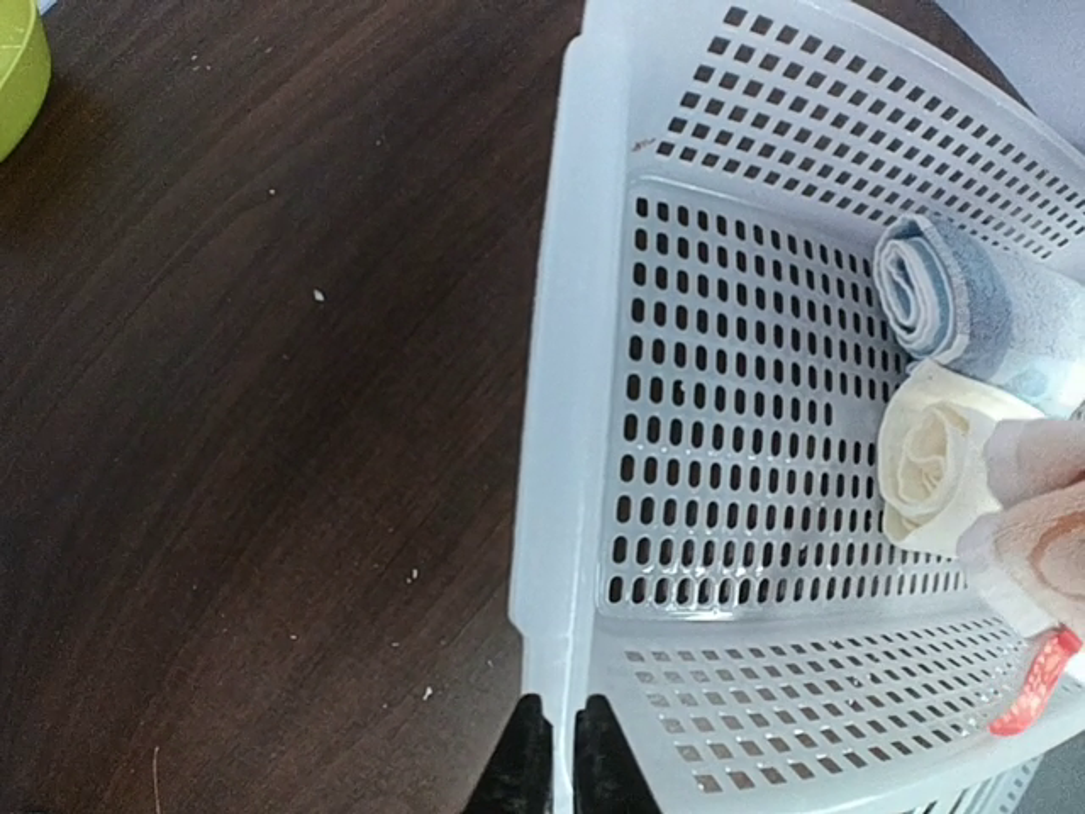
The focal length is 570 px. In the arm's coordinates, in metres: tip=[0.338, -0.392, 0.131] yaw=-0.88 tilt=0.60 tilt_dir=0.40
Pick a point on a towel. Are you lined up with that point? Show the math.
Towel: at (970, 306)
Where the gripper would land, going straight down: (501, 607)
Error right in the picture ≈ 0.190 m
Error up in the picture ≈ 0.119 m
Picture right, in the arm's axes = (cos(yaw), sin(yaw)) = (cos(-0.88), sin(-0.88)) = (0.637, -0.771)
Picture up, in the arm's axes = (-sin(yaw), cos(yaw)) = (0.771, 0.637)
Move = error right * picture right + error up * picture up = 0.190 * (0.637, -0.771) + 0.119 * (0.771, 0.637) = (0.213, -0.071) m
New position = tip + move = (0.338, -0.392) + (0.213, -0.071) = (0.551, -0.463) m
Distance to move = sqrt(0.213^2 + (-0.071)^2) = 0.225 m
Lined up (within 0.02 m)? 0.225 >= 0.02, so no
